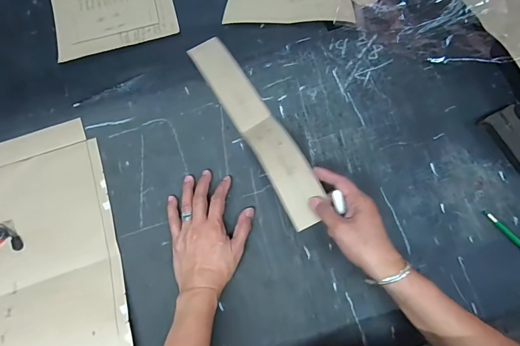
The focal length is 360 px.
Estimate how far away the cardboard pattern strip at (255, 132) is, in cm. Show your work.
Opposite edges: (207, 40), (318, 222)
Physical size: about 34.7 cm
Apparent size = sqrt((318 - 207)^2 + (222 - 40)^2) = 213 px
Depth = focal length * physical size / apparent size = 360 * 34.7 / 213 = 58.6 cm
